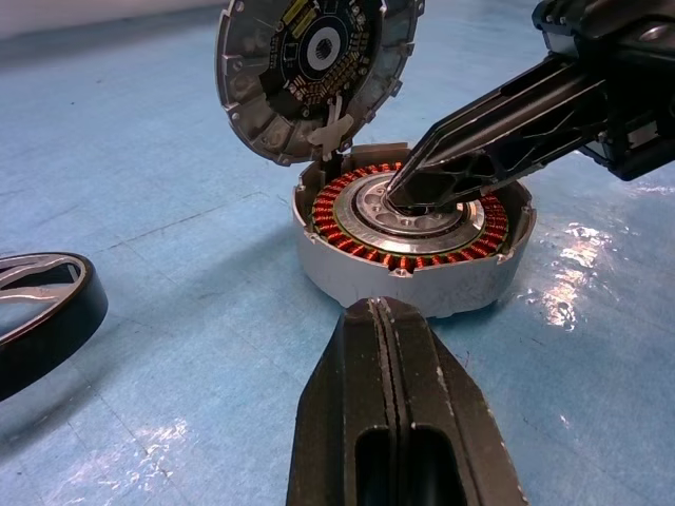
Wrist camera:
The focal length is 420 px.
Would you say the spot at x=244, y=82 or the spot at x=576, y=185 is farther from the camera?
the spot at x=576, y=185
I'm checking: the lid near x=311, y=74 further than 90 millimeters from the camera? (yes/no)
yes
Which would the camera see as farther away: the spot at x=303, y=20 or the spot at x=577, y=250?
the spot at x=577, y=250
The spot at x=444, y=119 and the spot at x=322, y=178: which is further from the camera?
the spot at x=322, y=178
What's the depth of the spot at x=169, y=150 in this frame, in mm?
264 millimeters
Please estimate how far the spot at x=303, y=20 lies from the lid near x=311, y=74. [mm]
21 millimeters
